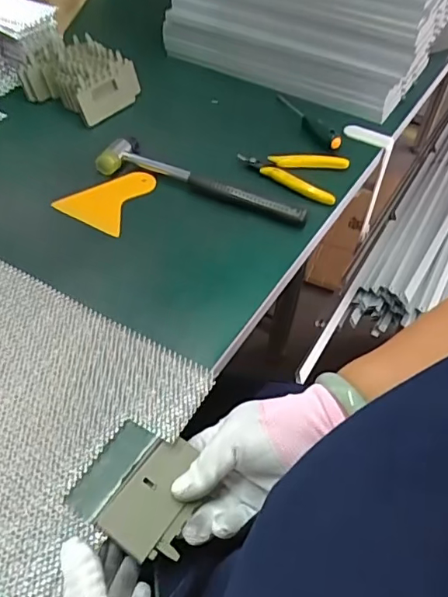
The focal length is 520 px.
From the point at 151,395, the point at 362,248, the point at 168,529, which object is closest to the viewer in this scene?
the point at 168,529

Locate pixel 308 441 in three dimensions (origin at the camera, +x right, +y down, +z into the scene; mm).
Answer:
(58, 98, 353)

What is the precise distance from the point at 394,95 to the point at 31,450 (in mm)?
569

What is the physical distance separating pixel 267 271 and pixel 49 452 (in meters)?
0.27

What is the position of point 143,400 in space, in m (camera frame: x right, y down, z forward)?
(-0.063, 0.080, 0.398)

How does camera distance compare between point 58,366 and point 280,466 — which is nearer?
point 280,466

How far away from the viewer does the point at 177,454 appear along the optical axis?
0.38 metres

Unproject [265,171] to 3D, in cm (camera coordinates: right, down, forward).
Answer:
(4.6, -14.3, 58.5)

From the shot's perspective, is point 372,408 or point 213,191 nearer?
point 372,408

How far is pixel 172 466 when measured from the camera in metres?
0.37

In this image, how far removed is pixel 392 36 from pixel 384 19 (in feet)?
0.07

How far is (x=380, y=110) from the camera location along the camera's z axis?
2.191ft

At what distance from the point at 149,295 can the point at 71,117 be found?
0.968 ft

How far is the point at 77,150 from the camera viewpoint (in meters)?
0.63

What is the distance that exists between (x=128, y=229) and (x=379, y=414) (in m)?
0.35

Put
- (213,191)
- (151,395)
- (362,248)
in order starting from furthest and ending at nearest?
(362,248) → (213,191) → (151,395)

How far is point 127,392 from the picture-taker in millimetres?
402

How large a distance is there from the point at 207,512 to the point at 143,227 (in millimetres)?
291

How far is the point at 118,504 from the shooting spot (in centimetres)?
34.8

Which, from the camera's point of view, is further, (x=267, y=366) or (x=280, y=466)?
(x=267, y=366)

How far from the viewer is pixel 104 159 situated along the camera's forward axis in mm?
573

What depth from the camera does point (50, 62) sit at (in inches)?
26.10

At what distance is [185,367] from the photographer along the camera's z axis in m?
0.41
